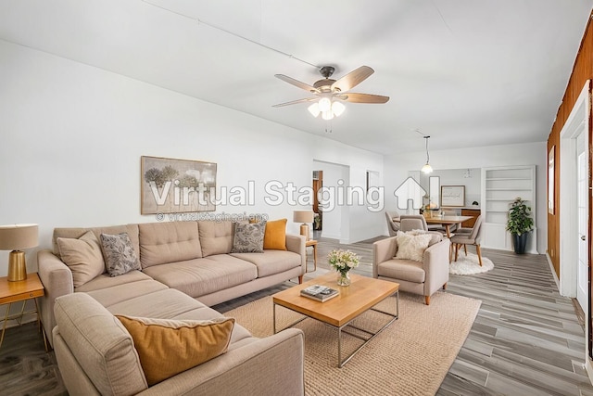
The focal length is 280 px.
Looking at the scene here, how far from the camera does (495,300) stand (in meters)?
3.46

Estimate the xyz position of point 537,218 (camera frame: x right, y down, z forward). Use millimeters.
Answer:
(5568, 470, 6543)

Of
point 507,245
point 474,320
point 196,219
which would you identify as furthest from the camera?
point 507,245

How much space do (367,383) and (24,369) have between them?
2.51 m

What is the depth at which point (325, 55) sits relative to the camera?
2.68m

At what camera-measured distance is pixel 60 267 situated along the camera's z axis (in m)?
2.23

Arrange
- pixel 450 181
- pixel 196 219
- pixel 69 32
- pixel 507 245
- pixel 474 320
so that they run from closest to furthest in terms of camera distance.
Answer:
1. pixel 69 32
2. pixel 474 320
3. pixel 196 219
4. pixel 507 245
5. pixel 450 181

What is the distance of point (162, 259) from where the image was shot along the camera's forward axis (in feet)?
10.5

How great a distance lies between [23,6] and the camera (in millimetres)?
2117

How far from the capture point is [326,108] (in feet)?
9.32

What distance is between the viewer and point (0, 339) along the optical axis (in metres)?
2.38

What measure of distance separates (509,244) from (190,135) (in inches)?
291

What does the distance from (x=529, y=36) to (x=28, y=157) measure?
4.61m

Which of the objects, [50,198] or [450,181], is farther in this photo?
[450,181]

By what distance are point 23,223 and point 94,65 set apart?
1.75 meters

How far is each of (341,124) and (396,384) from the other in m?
4.26

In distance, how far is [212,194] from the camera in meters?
4.21

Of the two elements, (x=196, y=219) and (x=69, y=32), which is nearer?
(x=69, y=32)

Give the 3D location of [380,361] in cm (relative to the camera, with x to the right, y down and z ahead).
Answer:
(65, 127, 221)

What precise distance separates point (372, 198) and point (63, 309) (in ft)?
26.2

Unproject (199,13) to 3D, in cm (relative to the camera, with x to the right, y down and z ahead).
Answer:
(-72, -137, 211)

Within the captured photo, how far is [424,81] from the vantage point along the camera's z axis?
3275 mm
